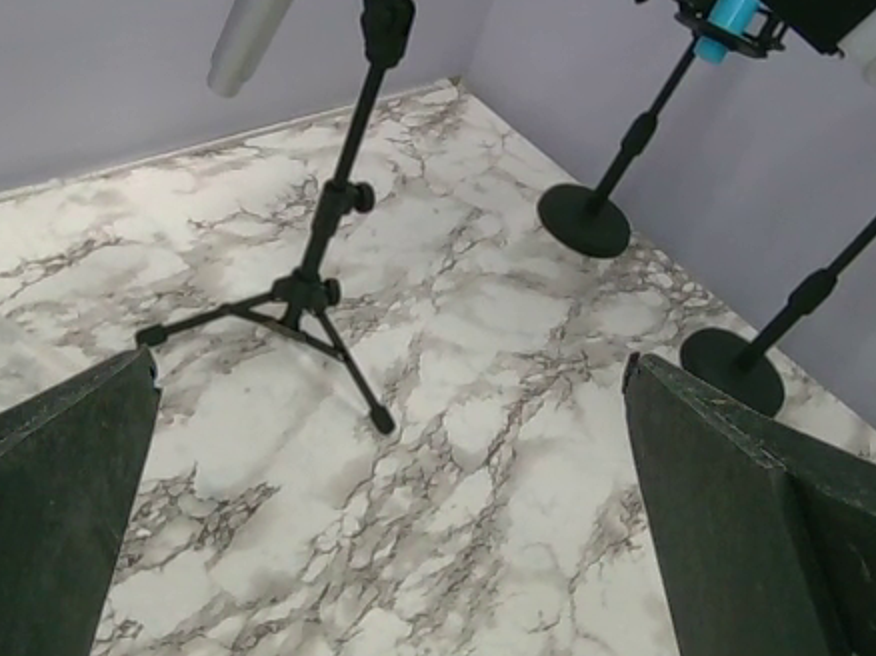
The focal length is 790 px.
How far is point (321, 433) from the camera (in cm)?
57.5
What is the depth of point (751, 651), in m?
0.094
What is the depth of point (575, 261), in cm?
83.3
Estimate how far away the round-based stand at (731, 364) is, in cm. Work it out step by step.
Actual span ≈ 10.8 cm
Edge pixels: (688, 339), (785, 396)
Span in pixels = √((785 - 688)² + (396 - 339)²) = 113 px
Distance from the camera = focal length × actual span / span in pixels = 790 × 10.8 / 113 = 75.5 cm
